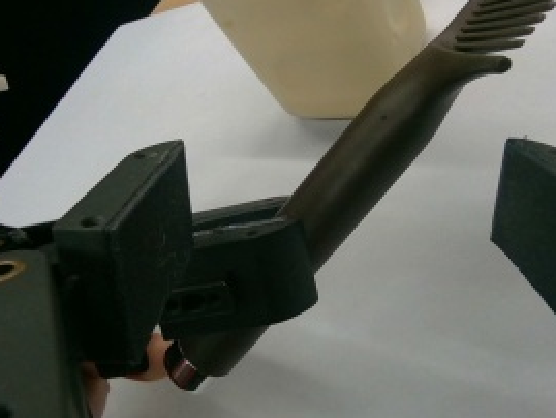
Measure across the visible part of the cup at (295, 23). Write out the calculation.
Actual span: about 11.5 cm
Endpoints: (218, 23), (422, 23)
Span in the image = 422 - 218 = 204 px
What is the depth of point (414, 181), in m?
0.22
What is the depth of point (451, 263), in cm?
18.8
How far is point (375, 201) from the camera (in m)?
0.12
